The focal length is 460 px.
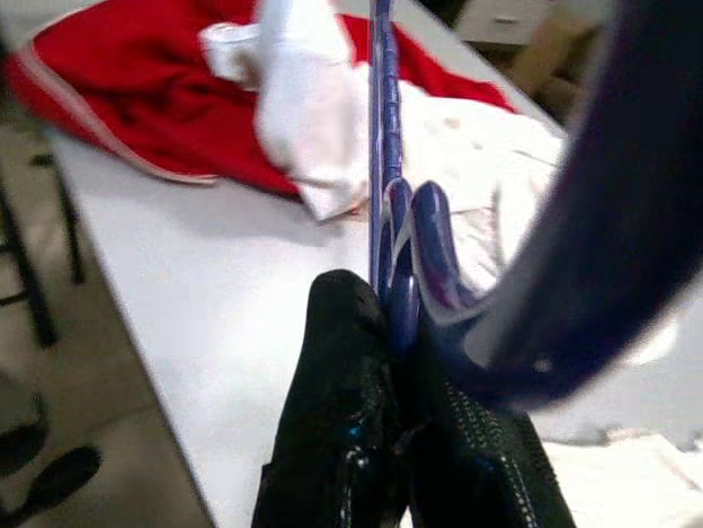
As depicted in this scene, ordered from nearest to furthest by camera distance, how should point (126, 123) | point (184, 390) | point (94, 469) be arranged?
1. point (184, 390)
2. point (126, 123)
3. point (94, 469)

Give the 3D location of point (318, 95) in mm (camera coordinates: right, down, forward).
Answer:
(-25, -128, 351)

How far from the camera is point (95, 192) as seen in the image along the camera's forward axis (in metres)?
0.32

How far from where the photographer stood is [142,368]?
0.868ft

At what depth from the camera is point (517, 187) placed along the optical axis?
48.9 centimetres

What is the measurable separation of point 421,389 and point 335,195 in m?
0.32

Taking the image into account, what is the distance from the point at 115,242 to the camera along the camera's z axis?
12.06 inches

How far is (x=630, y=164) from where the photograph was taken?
45mm

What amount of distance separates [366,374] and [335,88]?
1.104ft

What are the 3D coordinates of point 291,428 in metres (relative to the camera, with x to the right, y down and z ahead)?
(-0.008, 0.022, 0.061)

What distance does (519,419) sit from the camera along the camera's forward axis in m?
0.06

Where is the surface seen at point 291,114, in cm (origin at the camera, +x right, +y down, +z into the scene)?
(-4.5, -11.0, 34.1)

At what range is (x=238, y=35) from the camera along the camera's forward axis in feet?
1.13

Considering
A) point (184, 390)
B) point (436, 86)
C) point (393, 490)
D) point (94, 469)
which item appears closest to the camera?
point (393, 490)

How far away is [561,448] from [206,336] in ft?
0.81

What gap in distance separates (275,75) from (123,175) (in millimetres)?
135

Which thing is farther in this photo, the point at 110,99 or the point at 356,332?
the point at 110,99

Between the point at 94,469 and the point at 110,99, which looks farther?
the point at 94,469

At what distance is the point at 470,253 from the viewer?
417 mm

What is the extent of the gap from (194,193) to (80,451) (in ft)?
2.35

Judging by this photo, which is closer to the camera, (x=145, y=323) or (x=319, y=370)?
(x=319, y=370)

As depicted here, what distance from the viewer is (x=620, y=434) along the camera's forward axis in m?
0.35

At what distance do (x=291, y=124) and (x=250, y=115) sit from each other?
56 mm
